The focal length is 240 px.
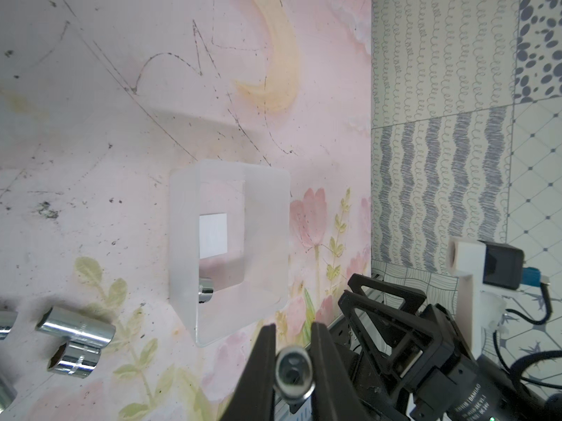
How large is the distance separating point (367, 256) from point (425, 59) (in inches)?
18.23

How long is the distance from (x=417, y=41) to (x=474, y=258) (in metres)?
0.566

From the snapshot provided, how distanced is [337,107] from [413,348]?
15.47 inches

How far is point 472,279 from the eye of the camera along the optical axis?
0.190 metres

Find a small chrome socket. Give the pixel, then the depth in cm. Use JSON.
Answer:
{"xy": [293, 375], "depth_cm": 7.2}

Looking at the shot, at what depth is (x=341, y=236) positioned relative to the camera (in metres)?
0.492

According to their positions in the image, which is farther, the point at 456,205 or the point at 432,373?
the point at 456,205

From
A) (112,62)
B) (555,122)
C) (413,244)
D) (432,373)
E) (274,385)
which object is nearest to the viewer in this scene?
(274,385)

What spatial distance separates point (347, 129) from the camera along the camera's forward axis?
0.483m

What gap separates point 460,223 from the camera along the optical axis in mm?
528

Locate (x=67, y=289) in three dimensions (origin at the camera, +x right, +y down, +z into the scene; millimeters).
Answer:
(-166, 58, 193)

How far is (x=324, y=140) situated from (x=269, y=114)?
0.456ft

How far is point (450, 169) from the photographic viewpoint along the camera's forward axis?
20.77 inches

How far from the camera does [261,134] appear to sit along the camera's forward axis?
12.64 inches

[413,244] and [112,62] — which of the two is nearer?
[112,62]

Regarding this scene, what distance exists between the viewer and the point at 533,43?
1.345ft

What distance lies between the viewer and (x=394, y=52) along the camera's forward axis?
57.8 centimetres

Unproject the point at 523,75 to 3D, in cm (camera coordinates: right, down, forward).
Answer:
(46.3, -24.1, 42.4)
